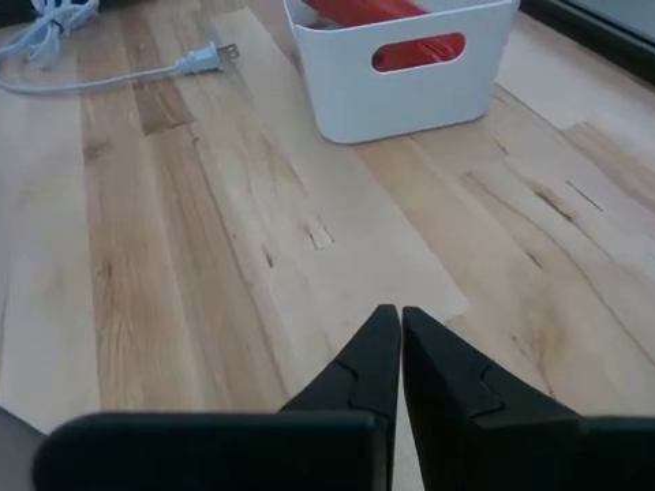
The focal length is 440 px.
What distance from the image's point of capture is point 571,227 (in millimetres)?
238

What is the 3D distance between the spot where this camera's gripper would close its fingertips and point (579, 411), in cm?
11.9

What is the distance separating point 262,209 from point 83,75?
0.264 m

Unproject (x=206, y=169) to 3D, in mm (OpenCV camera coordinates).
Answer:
(-80, -51, 308)

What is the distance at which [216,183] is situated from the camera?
298mm

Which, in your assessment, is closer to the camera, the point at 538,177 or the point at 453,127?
the point at 538,177

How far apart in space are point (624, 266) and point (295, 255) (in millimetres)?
172

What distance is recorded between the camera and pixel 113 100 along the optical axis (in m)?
0.383

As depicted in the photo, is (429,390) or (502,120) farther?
(502,120)

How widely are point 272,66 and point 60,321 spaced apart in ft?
0.865

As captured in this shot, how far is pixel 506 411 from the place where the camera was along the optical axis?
2.25 inches

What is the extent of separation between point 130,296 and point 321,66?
0.548 feet

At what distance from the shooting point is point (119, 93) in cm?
38.9

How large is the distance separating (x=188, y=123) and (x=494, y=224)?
9.35 inches

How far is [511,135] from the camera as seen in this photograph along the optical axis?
11.64 inches

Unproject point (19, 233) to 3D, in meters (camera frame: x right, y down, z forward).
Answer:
(-0.188, -0.007, 0.287)

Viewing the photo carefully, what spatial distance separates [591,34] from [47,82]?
471mm

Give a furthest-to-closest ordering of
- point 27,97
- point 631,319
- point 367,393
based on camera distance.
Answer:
point 27,97 > point 631,319 > point 367,393

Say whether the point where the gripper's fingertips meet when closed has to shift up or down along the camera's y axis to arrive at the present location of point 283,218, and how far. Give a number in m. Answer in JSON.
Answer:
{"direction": "up", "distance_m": 0.035}

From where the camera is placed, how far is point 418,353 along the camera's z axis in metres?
0.082

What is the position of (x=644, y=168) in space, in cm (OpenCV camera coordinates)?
(19.6, -4.8, 26.1)

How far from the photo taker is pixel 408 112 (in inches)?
11.52

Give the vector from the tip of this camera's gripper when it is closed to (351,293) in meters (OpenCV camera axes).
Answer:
(-0.006, 0.005, 0.120)

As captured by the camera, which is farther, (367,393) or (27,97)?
(27,97)

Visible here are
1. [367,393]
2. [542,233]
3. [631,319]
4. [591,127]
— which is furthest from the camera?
[591,127]

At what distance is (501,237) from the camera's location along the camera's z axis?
0.239 meters

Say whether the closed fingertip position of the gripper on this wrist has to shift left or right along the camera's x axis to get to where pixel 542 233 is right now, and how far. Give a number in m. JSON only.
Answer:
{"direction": "right", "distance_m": 0.100}
